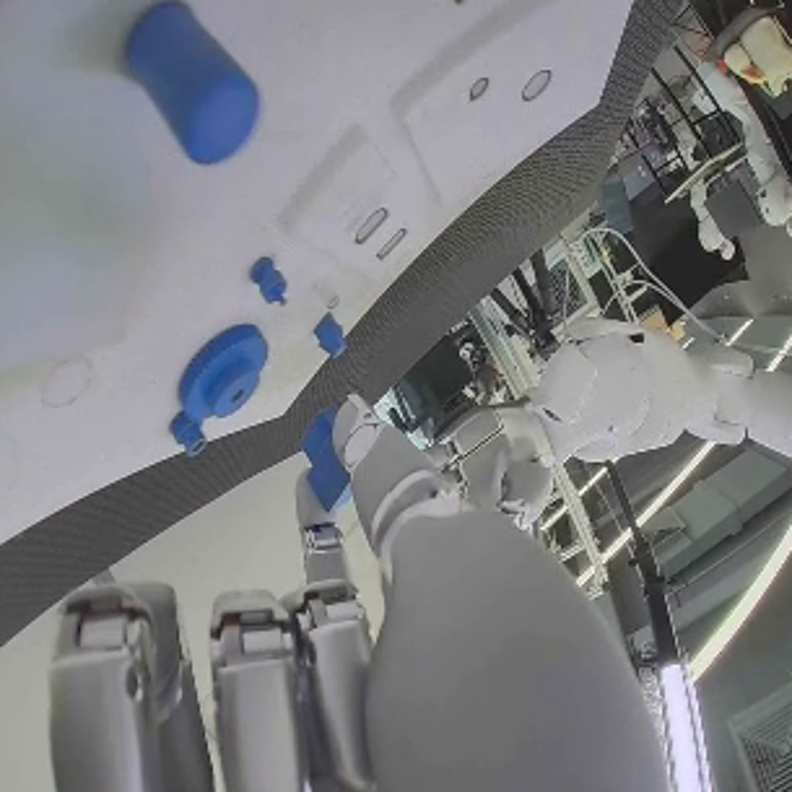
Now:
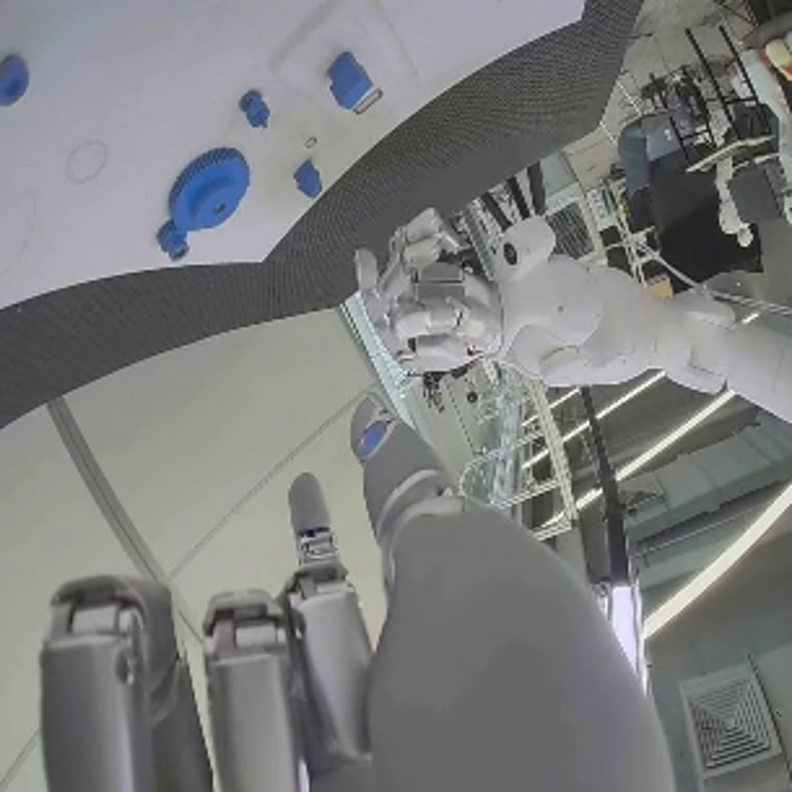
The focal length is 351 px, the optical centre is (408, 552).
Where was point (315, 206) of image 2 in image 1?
[335, 354]
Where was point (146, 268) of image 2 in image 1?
[161, 459]
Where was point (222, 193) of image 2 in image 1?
[239, 380]
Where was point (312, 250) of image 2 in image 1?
[332, 388]
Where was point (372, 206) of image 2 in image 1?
[390, 334]
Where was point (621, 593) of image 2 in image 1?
[672, 673]
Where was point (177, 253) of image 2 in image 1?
[196, 449]
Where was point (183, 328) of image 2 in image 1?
[205, 492]
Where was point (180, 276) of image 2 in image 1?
[199, 453]
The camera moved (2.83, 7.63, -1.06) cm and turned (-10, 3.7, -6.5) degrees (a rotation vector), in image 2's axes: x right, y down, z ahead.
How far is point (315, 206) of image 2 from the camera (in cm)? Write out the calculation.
Same point in image 1: (335, 354)
Lens distortion: too large to triangulate
Depth ≈ 30.8 cm
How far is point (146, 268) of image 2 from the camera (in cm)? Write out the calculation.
Same point in image 1: (161, 459)
Lens distortion: too large to triangulate
Depth ≈ 20.8 cm
